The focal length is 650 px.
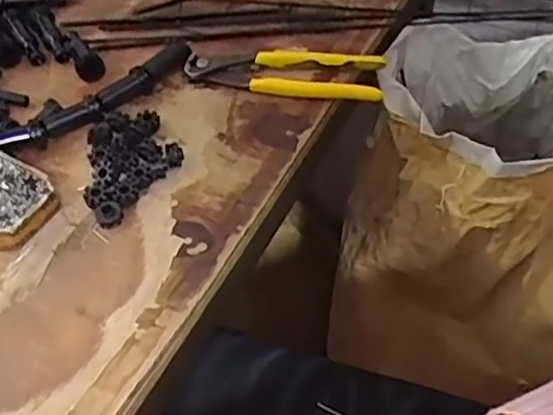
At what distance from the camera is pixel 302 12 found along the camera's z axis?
58.5 cm

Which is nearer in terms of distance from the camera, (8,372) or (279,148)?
(8,372)

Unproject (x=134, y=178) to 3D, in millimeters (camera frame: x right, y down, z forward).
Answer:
(-105, -21, 476)

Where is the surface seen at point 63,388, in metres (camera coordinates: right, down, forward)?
(-0.129, 0.109, 0.390)

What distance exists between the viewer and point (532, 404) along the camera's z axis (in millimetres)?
322

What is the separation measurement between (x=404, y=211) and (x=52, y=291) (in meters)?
0.318

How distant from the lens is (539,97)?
0.659 m

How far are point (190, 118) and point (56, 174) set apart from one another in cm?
11.2

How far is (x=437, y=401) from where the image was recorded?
752 millimetres

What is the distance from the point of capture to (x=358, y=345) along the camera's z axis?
2.521 ft

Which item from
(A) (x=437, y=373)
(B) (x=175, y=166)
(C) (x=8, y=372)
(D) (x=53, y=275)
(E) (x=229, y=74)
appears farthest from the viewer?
(A) (x=437, y=373)

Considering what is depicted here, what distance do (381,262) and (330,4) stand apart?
9.99 inches

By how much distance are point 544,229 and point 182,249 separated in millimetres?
296

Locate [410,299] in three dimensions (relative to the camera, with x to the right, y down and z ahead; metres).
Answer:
(0.143, 0.098, 0.698)

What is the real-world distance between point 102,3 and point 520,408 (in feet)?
1.657

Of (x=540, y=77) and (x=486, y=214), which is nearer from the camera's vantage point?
(x=486, y=214)

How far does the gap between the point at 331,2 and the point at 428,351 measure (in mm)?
386

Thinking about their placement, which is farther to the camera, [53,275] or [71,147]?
[71,147]

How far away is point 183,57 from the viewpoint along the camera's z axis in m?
0.554

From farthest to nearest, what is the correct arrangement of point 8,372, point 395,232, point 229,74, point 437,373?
point 437,373, point 395,232, point 229,74, point 8,372

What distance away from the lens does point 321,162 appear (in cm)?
92.5

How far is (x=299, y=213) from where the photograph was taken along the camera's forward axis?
1077mm

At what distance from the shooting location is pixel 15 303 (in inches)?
16.86
